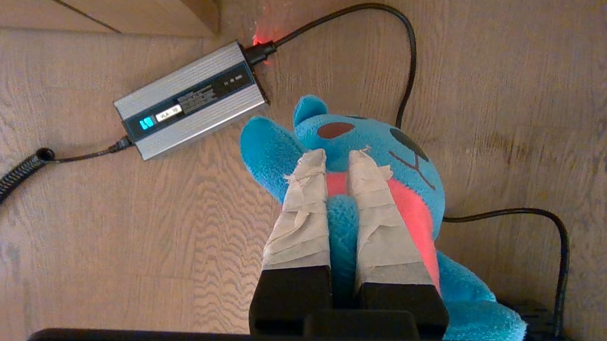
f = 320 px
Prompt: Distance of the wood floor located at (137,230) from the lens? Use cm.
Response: 56.6 centimetres

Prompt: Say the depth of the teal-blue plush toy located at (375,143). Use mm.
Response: 191 millimetres

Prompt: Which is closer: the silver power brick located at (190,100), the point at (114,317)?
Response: The silver power brick located at (190,100)

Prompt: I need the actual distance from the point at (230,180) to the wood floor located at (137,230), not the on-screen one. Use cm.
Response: 19.9 centimetres

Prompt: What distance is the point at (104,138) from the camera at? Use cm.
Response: 54.3 centimetres

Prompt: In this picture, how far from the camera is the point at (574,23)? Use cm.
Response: 50.4 centimetres

